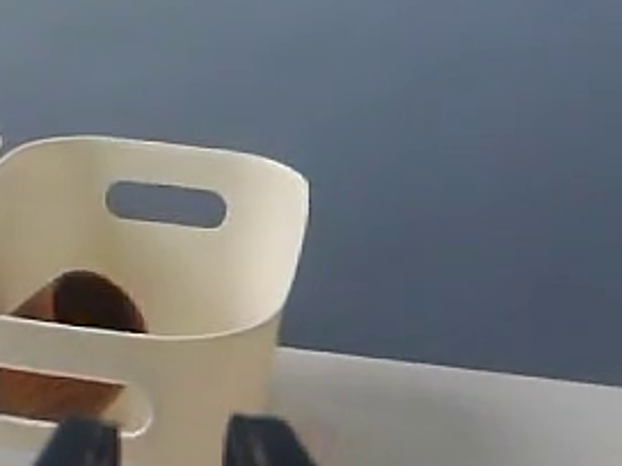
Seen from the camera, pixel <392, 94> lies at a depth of 101.6cm.
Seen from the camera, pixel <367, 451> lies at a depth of 65.5cm.
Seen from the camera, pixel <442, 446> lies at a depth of 66.9cm.
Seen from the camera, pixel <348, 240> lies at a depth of 107.3cm.
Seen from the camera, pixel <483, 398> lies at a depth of 72.3cm.
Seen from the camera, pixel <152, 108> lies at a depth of 102.8cm.
